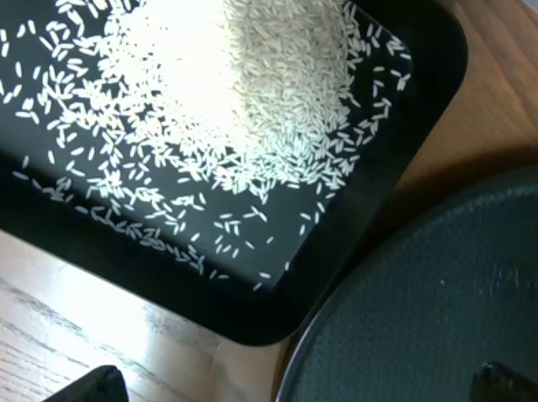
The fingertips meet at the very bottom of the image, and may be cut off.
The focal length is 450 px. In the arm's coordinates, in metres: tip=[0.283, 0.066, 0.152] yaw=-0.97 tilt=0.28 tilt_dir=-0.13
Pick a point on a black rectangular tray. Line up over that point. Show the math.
Black rectangular tray: pixel (256, 317)
Spot straight below the gripper: (244, 220)
Gap right in the picture: about 0.005 m
Gap up in the picture: about -0.052 m
Picture right, in the arm's axes = (cos(yaw), sin(yaw)) = (cos(-0.97), sin(-0.97)) = (0.565, -0.825)
Picture up, in the arm's axes = (-sin(yaw), cos(yaw)) = (0.825, 0.565)
Move = gap right * picture right + gap up * picture up = 0.005 * (0.565, -0.825) + (-0.052) * (0.825, 0.565) = (-0.040, -0.034) m
New position = tip + move = (0.283, 0.066) + (-0.040, -0.034) = (0.243, 0.032) m
Distance to move = sqrt((-0.040)^2 + (-0.034)^2) = 0.052 m
Lined up before moving (within 0.02 m)? 0.052 >= 0.02, so no
